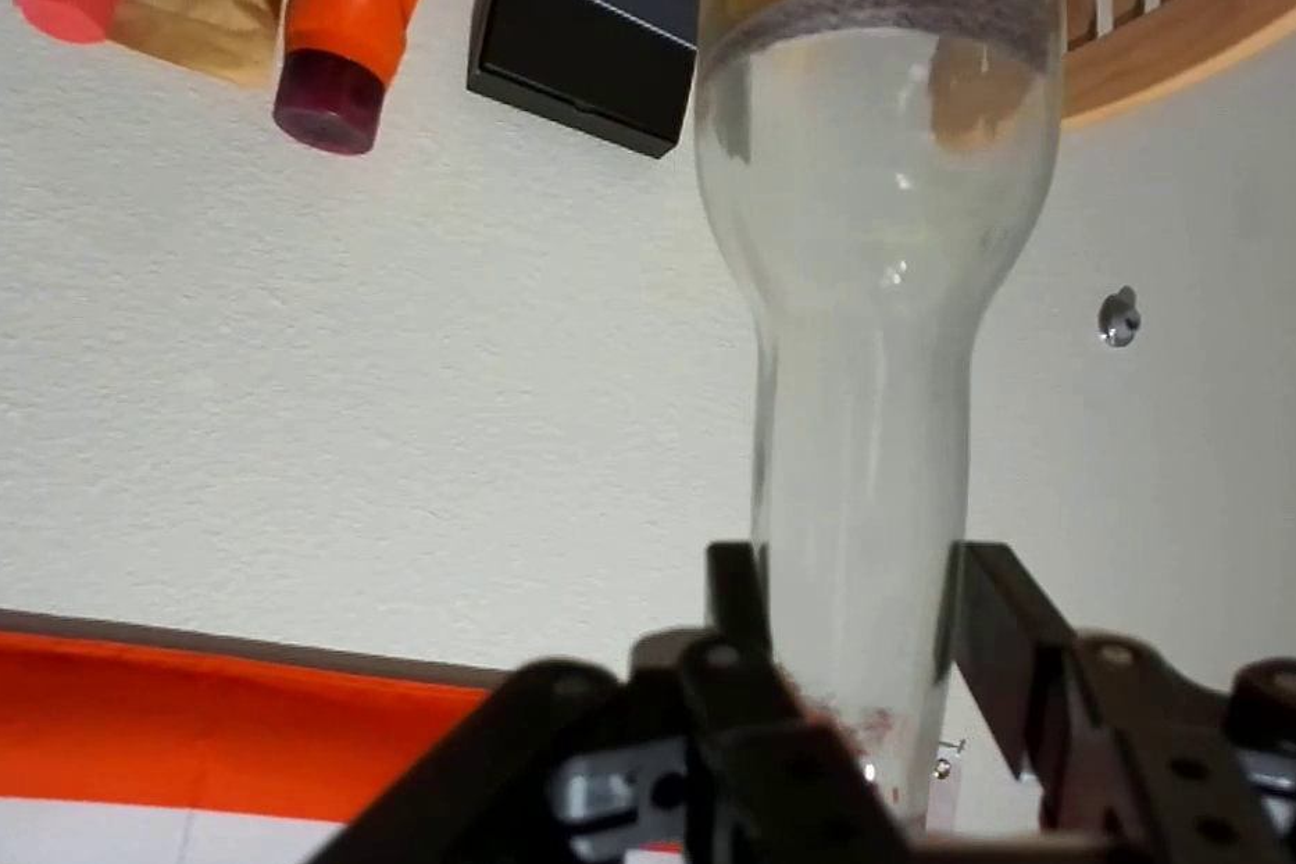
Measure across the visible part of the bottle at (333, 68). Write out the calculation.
Real size ≈ 7.2 cm
Edges: (286, 62), (393, 76)
Apparent size = sqrt((393 - 286)^2 + (76 - 62)^2) = 108 px
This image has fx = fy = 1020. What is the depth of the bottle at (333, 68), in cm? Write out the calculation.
Distance = focal length * real size / apparent size = 1020 * 7.2 / 108 = 68.0 cm
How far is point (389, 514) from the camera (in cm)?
88.5
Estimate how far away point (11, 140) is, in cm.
76.6
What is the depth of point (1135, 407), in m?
1.284
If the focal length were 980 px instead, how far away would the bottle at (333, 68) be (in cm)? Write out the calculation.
Distance = focal length * real size / apparent size = 980 * 7.2 / 108 = 65.3 cm
